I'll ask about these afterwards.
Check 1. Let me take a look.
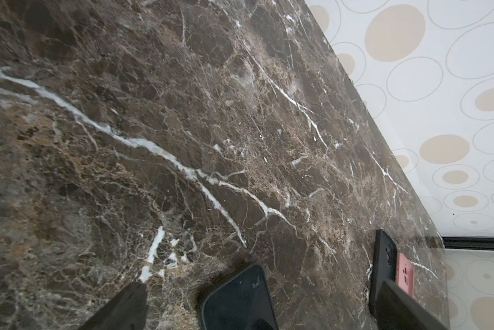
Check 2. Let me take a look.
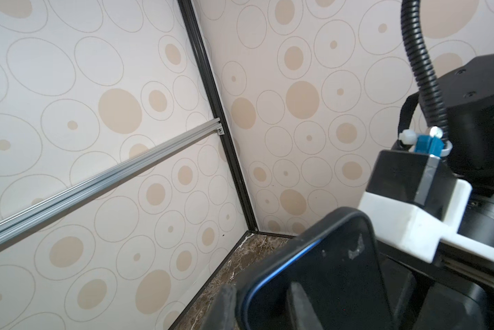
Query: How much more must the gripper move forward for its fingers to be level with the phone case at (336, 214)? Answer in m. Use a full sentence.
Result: Measured along the approach axis, the fingertips are short of the phone case at (336, 214) by 0.027 metres.
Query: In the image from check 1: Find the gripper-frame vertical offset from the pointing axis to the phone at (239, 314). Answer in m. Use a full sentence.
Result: In the gripper frame, the vertical correction needed to align with the phone at (239, 314) is 0.125 metres down.
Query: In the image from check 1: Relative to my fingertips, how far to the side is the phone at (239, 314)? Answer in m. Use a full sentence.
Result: The lateral shift required before the jaws line up with the phone at (239, 314) is 0.017 metres left.
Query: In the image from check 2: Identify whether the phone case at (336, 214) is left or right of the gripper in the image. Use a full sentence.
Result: The side of the gripper that the phone case at (336, 214) is on is the right.
